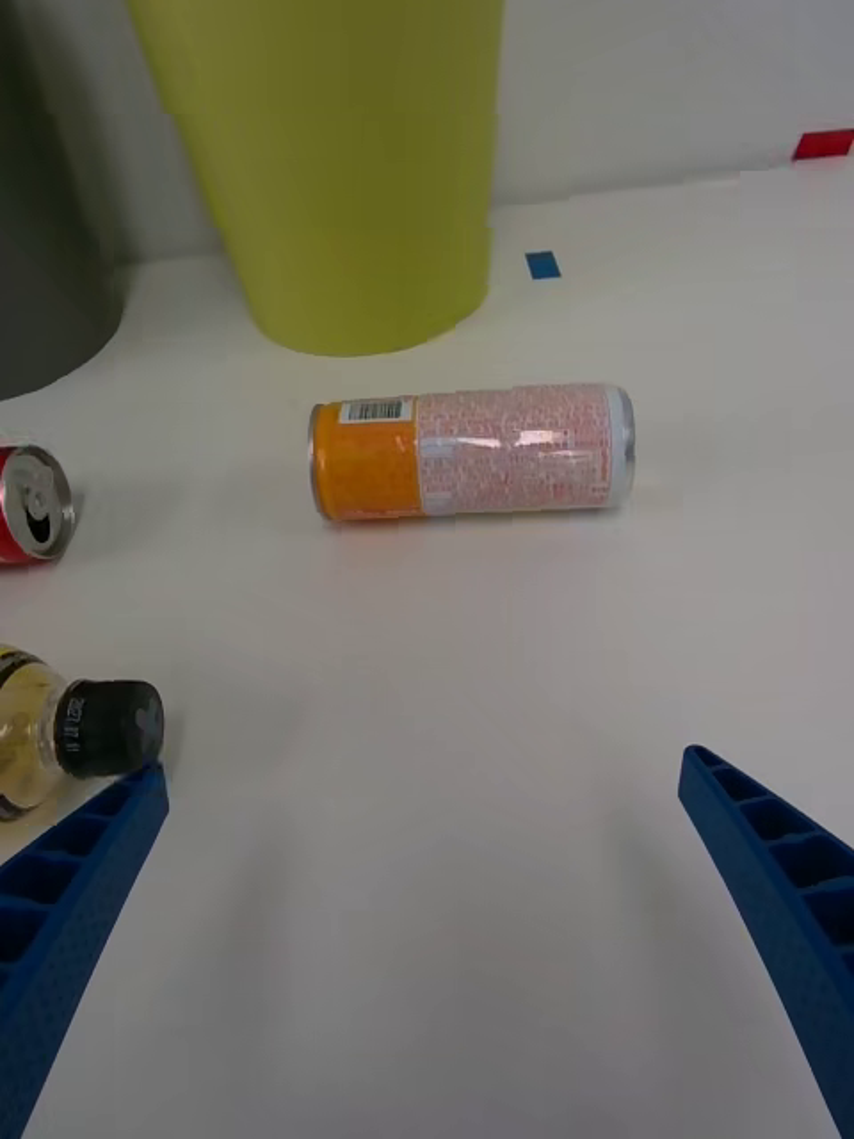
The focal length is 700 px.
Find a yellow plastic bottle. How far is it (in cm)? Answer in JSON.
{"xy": [27, 737], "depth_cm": 21.6}
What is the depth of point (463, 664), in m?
0.270
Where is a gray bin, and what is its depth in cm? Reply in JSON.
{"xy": [45, 214], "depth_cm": 39.8}
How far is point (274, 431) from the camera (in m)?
0.380
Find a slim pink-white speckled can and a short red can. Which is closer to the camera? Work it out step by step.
Slim pink-white speckled can: pixel (474, 452), depth ≈ 28.3 cm
Short red can: pixel (31, 502), depth ≈ 31.5 cm
Compare the depths: 28.3 < 31.5
Closer to the camera: slim pink-white speckled can
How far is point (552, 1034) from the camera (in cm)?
18.9
